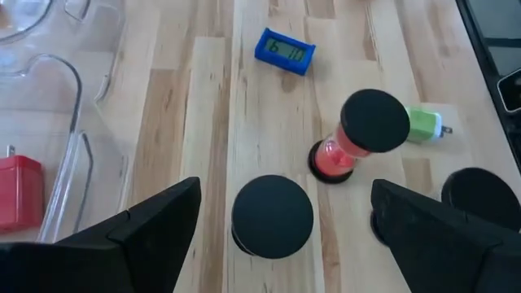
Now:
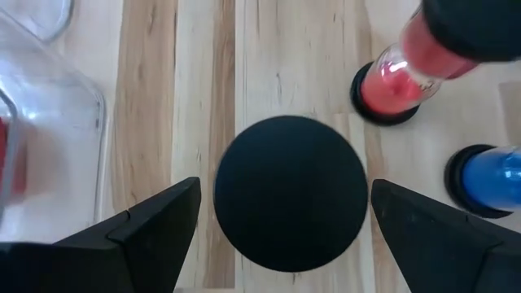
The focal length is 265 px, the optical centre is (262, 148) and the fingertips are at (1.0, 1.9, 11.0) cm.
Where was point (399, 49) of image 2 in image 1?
[334, 136]
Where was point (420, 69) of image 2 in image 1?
[346, 150]
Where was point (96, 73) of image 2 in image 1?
[123, 135]
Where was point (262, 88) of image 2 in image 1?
[247, 154]
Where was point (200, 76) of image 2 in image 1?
[202, 143]
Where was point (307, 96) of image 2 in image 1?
[278, 161]
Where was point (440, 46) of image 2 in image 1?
[350, 141]
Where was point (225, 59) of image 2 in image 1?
[220, 134]
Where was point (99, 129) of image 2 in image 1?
[122, 176]
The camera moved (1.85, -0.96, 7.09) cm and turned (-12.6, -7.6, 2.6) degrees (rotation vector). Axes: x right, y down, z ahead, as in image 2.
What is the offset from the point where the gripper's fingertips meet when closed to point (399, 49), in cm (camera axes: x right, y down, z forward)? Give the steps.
Match in image 1: (334, 136)
Lens distortion: small
Corrected for the turn = (334, 136) rotated by (12.6, 7.6, -2.6) degrees = (375, 69)
Shift in x = 375 - 399 = -24 px
Pixels from centre = 375 - 262 = 113 px
Depth = (focal length × move right - pixels from centre × move ahead) / shift = (265 × 1.85 - 113 × 7.09) / (-24) = (490.25 - 801.17) / (-24) = -310.92 / (-24) = 13.0 cm
Right of the camera = (x - centre x) × depth / focal length = (399 - 262) × 13.0 / 265 = 6.7 cm
Down from the camera = (y - centre y) × depth / focal length = (49 - 148) × 13.0 / 265 = -4.9 cm
From the fingertips = (right, down, depth) - fingertips = (6.7, -4.9, 13.0) - (1.0, 1.9, 11.0) = (5.7, -6.8, 2.0) cm
Would the fingertips close on that exact spot? no
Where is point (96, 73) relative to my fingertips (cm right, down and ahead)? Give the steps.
Match in image 1: (123, 135)
Lens distortion: small
Corrected for the turn = (123, 135) rotated by (12.6, 7.6, -2.6) degrees = (160, 83)
Shift in x = 160 - 96 = 64 px
Pixels from centre = 160 - 262 = -102 px
Depth = (focal length × move right - pixels from centre × move ahead) / shift = (265 × 1.85 - (-102) × 7.09) / 64 = (490.25 - (-723.18)) / 64 = 1213.43 / 64 = 19.0 cm
Right of the camera ≈ -12.1 cm
Down from the camera ≈ -5.4 cm
From the fingertips = (right, down, depth) - fingertips = (-12.1, -5.4, 19.0) - (1.0, 1.9, 11.0) = (-13.1, -7.3, 8.0) cm
Would the fingertips close on that exact spot? no
